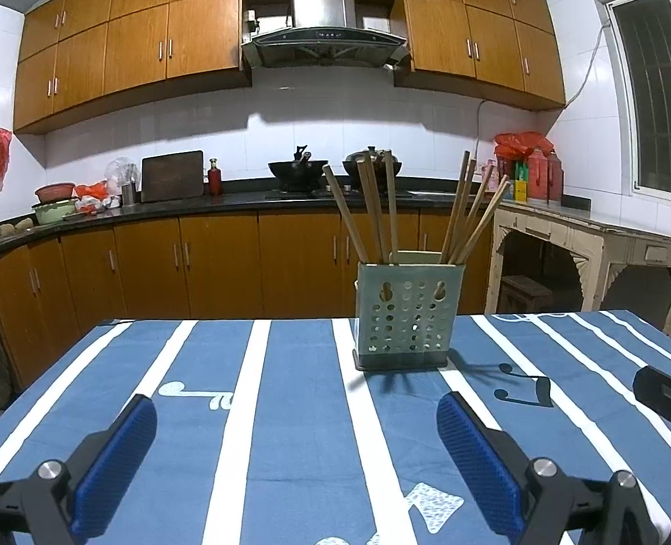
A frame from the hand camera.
What's the depth of the striped blue tablecloth at [288, 385] in this frame? In metres, please. Number only.

0.39

Based on this photo, what's the distance between the utensil holder at [406, 316] and the striped blue tablecloth at [288, 385]? In metres, please. Number only.

0.17

Depth of the spot at pixel [525, 301] from the viewer? In metres, please. Number only.

1.33

Find the depth of the spot at pixel [139, 150]. In metres, please. Number only.

1.86

Along the viewing direction, how far away is the utensil holder at [406, 316]? In metres, please. Number only.

0.42

What's the as-the-crow-flies distance from the spot at pixel [86, 90] to the spot at pixel [139, 150]? In metres, please. Number only.

0.58

What's the depth of the spot at pixel [343, 298] in this frame? In metres, please. Number only.

1.66

How much distance separates the camera from the spot at pixel [192, 241]? In metres, please. Number only.

1.51

